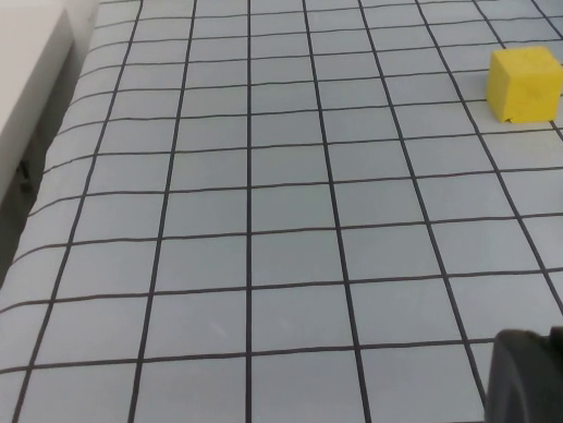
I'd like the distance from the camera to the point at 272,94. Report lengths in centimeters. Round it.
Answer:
51 cm from the camera.
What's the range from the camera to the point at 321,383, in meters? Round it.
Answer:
Around 0.30 m.
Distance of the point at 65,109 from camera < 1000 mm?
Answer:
Yes.
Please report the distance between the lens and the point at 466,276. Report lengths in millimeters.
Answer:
Roughly 346 mm from the viewpoint.
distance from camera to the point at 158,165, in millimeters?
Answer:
Its depth is about 438 mm.
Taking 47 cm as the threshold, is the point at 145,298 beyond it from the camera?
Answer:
No.
